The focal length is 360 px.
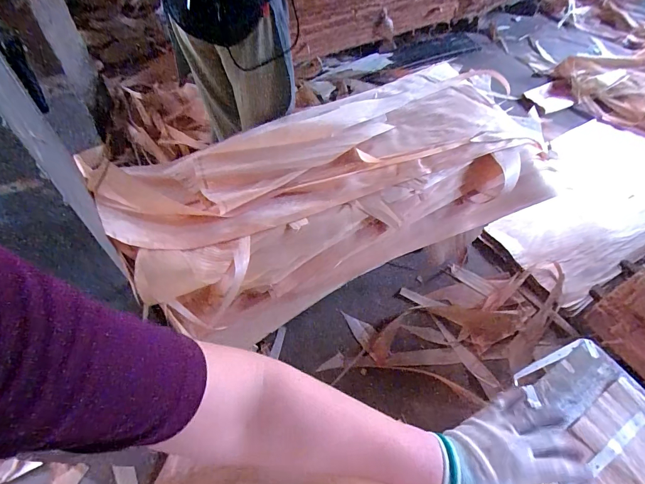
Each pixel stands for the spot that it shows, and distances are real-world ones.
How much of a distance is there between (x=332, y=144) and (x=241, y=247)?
425 millimetres

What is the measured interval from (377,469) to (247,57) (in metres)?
1.01

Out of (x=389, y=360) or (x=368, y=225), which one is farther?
(x=389, y=360)

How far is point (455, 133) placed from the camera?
43.72 inches

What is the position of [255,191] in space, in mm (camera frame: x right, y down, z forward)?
(-167, -127, 900)

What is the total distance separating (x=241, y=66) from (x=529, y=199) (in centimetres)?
96.6

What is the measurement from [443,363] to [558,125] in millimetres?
1585

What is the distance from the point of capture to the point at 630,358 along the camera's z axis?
3.531 ft

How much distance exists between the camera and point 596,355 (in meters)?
0.54

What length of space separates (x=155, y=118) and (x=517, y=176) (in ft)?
4.79

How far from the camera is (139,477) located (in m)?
1.04

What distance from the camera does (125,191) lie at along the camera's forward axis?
0.82m

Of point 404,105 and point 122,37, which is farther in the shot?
point 122,37

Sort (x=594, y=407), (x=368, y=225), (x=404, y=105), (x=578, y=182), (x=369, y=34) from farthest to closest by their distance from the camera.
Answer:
(x=369, y=34) → (x=578, y=182) → (x=404, y=105) → (x=368, y=225) → (x=594, y=407)

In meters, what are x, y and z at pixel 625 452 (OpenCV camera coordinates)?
(0.378, 0.263, 0.448)

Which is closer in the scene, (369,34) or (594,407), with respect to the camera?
(594,407)

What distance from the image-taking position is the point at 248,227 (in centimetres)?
84.0

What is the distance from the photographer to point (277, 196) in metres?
0.91

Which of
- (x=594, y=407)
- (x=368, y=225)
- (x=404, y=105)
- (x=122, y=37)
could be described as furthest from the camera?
(x=122, y=37)

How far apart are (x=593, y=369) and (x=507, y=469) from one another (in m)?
0.26

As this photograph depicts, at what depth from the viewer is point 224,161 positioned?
92.5 cm

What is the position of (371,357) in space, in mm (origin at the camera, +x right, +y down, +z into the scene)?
(171, 406, 1266)

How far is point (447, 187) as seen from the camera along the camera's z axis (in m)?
1.06
